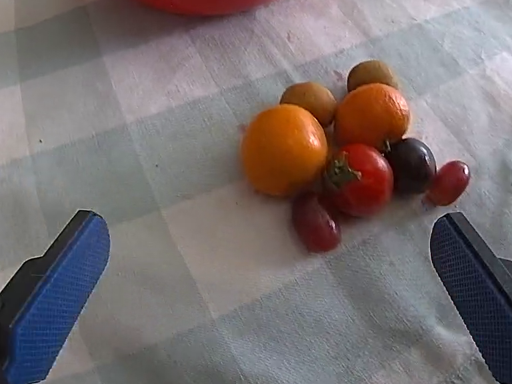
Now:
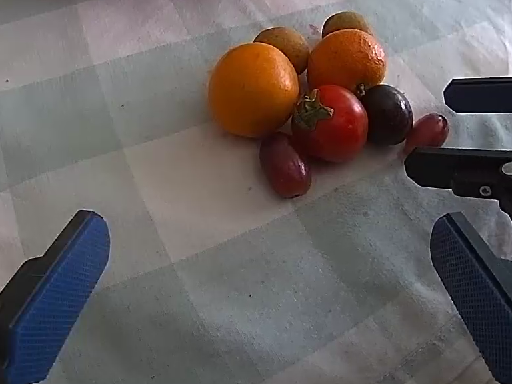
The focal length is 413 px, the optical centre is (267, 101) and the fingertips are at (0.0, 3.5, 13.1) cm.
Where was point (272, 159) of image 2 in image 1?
[303, 216]
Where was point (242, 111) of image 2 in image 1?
[274, 172]
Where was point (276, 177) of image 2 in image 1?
[307, 234]
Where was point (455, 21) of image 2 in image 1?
[476, 54]
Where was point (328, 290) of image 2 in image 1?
[357, 336]
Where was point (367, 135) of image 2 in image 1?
[393, 189]
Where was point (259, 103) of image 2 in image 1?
[290, 166]
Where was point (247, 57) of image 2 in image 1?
[278, 121]
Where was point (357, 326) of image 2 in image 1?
[384, 368]
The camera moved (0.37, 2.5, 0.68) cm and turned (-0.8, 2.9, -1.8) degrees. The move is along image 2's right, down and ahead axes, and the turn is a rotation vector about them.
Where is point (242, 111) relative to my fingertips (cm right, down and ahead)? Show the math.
In image 1: (274, 172)
Lens distortion: small
Without the rotation = (274, 172) rotated by (0.8, -2.9, 1.8) degrees = (251, 166)
Disparity in y = 166 - 111 = 55 px
Pixels from centre = 166 - 101 = 65 px
Depth = (focal length * move down - pixels from centre * move ahead) / disparity = (413 * 2.5 - 65 * 0.68) / 55 = (1032.5 - 44.2) / 55 = 988.3 / 55 = 18.0 cm
Right of the camera = (x - centre x) * depth / focal length = (242 - 267) * 18.0 / 413 = -1.1 cm
Down from the camera = (y - centre y) * depth / focal length = (111 - 101) * 18.0 / 413 = 0.4 cm
From the fingertips = (right, down, depth) - fingertips = (-1.1, 0.4, 18.0) - (0.0, 3.5, 13.1) = (-1.1, -3.1, 4.9) cm
Between the fingers? no
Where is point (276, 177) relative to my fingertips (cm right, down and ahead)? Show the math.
In image 1: (307, 234)
Lens distortion: too large to triangulate
Depth ≈ 16.6 cm
Right of the camera = (x - centre x) * depth / focal length = (276 - 267) * 16.6 / 413 = 0.4 cm
Down from the camera = (y - centre y) * depth / focal length = (177 - 101) * 16.6 / 413 = 3.1 cm
From the fingertips = (right, down, depth) - fingertips = (0.4, 3.1, 16.6) - (0.0, 3.5, 13.1) = (0.4, -0.4, 3.5) cm
Between the fingers? no
